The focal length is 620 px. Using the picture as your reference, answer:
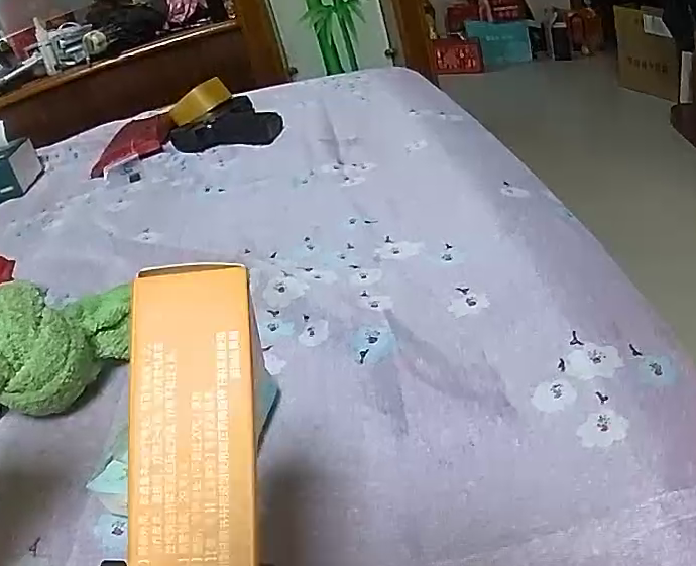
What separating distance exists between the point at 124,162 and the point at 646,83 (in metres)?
3.367

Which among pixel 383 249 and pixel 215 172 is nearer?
pixel 383 249

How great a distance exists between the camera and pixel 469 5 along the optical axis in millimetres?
4040

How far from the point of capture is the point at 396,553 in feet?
0.611

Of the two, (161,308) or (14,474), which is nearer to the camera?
(161,308)

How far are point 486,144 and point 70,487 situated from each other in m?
0.409

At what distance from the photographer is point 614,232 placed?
194.8cm

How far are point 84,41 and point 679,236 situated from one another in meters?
1.830

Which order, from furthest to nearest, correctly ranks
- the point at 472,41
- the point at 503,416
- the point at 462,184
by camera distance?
the point at 472,41, the point at 462,184, the point at 503,416

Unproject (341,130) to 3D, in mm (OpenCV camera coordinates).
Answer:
(-1, -147, 591)

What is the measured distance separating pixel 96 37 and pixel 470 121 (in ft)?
2.186

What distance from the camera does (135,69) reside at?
0.946 m

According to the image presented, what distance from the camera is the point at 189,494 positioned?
0.099 metres

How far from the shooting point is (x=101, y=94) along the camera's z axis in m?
0.948

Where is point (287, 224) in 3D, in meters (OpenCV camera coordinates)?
(-0.040, -0.040, 0.423)

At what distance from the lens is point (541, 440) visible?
0.716ft

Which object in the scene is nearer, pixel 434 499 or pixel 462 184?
pixel 434 499

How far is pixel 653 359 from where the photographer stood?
0.800ft

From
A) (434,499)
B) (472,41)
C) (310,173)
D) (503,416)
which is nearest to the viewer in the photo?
(434,499)

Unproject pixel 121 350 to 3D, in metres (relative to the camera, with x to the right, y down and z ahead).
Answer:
(-0.116, 0.033, 0.302)

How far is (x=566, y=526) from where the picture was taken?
0.600 feet

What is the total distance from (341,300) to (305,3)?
93.5cm

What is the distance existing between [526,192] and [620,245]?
1664 mm
